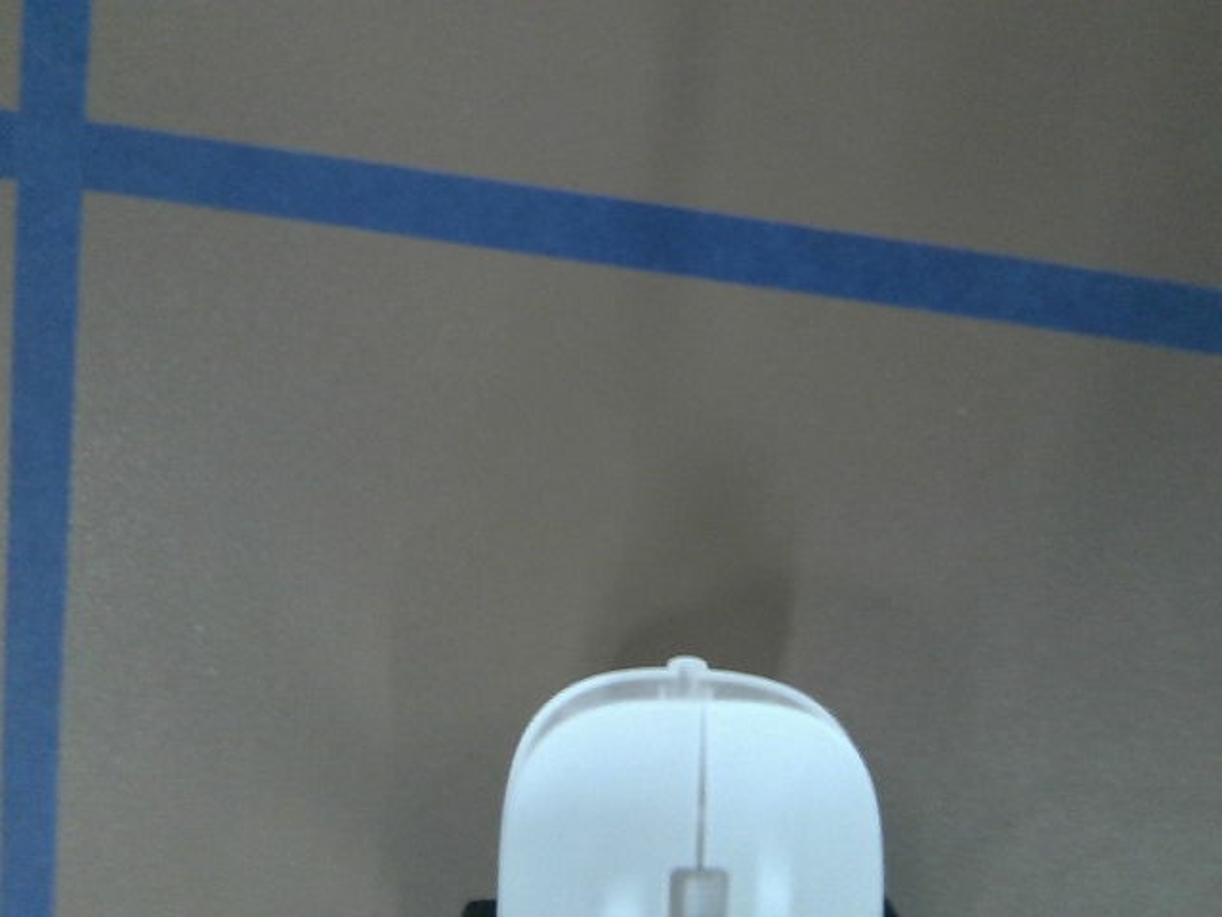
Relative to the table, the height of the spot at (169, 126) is 0 mm.
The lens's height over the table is 145 mm.
